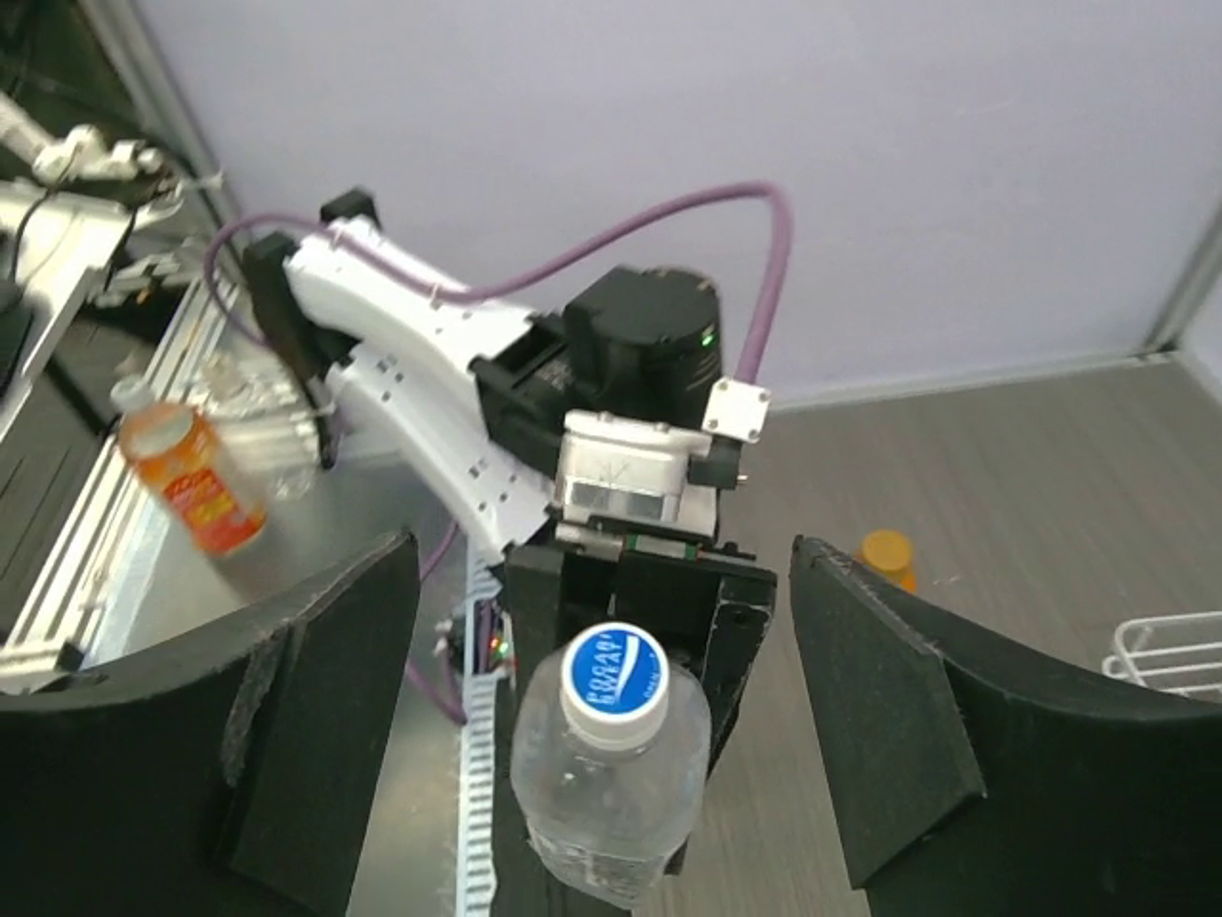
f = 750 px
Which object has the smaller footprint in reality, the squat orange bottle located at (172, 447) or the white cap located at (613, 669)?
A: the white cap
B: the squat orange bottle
A: the white cap

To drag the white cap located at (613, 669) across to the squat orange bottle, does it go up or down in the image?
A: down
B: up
B: up

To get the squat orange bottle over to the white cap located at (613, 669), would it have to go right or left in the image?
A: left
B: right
B: right

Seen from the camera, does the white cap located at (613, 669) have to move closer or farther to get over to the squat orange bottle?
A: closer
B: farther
B: farther

